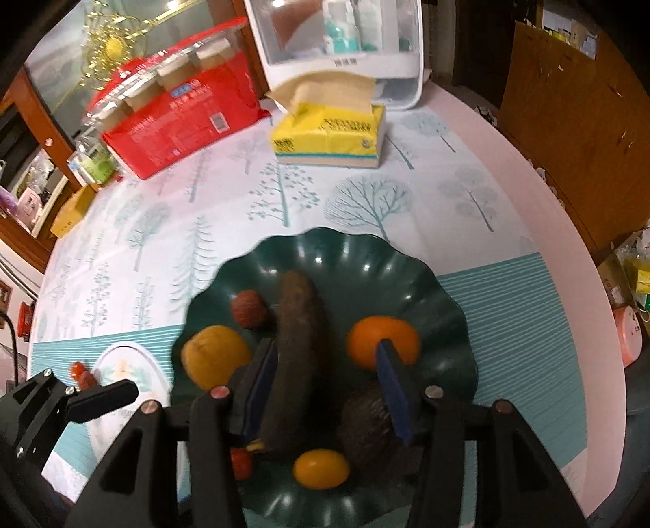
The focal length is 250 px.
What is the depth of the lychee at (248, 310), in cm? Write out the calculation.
Actual size ≈ 3.2 cm
Endpoints: (237, 293), (260, 327)
Size in pixels = sqrt((260 - 237)^2 + (327 - 293)^2) = 41 px
Distance = focal length * actual size / size in pixels = 250 * 3.2 / 41 = 19.5 cm
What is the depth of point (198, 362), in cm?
14.3
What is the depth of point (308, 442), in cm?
14.5
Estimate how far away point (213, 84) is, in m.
0.270
